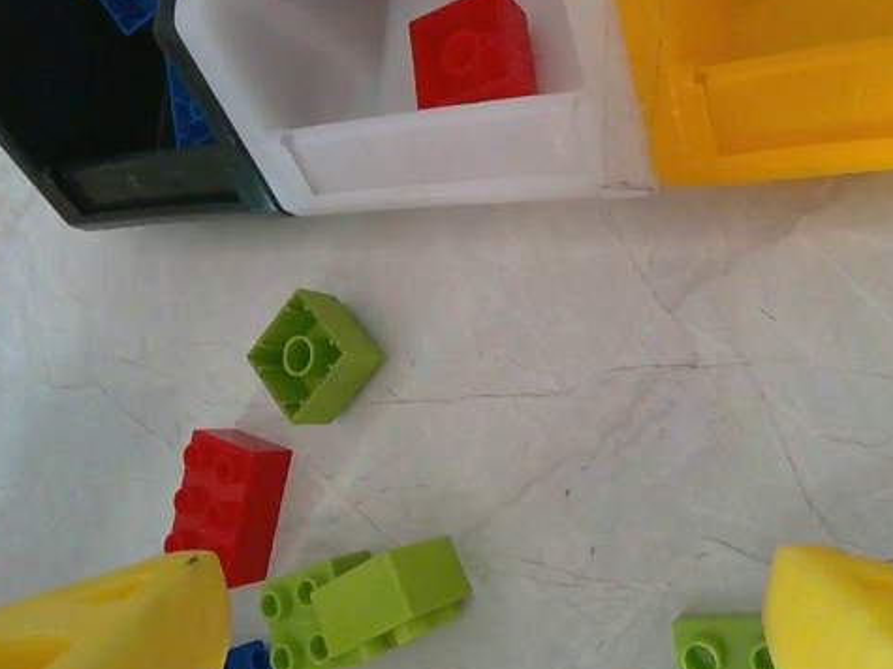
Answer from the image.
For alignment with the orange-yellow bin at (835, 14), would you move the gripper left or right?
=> Right.
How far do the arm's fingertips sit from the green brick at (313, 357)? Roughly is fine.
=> 154 mm.
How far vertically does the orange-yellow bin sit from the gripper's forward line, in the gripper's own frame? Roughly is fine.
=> Up by 57 mm.
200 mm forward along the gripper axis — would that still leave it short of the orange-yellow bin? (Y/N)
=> N.
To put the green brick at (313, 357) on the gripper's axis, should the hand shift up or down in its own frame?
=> Down.
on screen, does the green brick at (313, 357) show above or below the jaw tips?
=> Above.
